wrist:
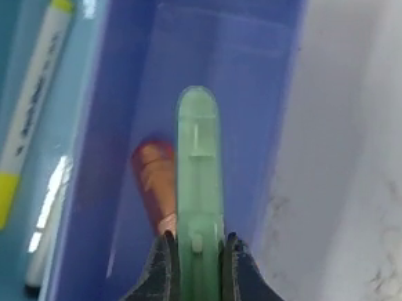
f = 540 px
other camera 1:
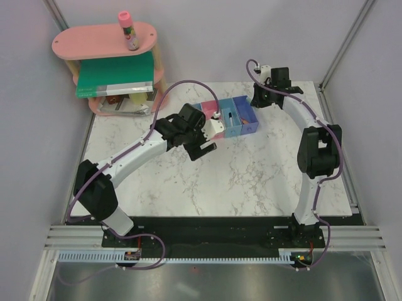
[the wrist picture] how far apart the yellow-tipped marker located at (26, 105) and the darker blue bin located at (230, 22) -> ~0.113 m
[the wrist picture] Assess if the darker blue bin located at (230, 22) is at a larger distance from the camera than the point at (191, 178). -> yep
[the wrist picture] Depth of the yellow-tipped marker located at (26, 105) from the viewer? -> ~0.285 m
